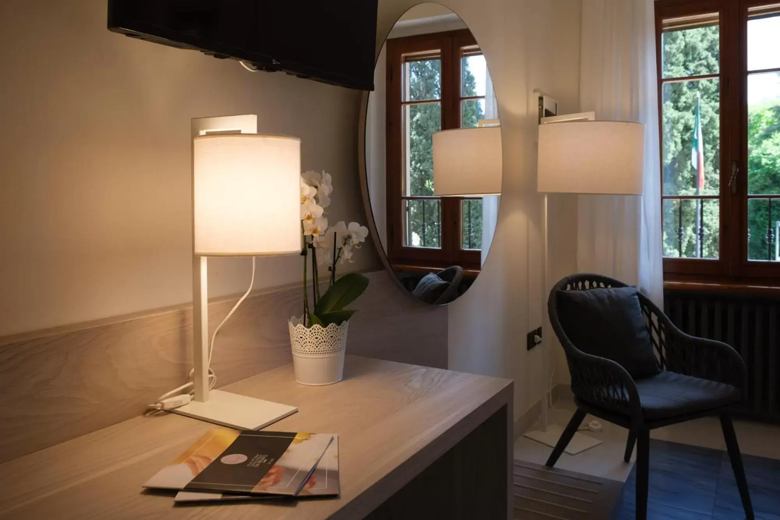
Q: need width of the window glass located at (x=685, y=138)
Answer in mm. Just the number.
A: 246
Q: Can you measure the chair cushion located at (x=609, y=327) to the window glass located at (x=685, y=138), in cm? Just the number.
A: 134.0
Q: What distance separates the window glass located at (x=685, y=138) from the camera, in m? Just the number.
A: 4.236
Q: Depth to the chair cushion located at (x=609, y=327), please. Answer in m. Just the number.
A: 3.304
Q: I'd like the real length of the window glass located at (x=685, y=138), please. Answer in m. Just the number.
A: 0.513
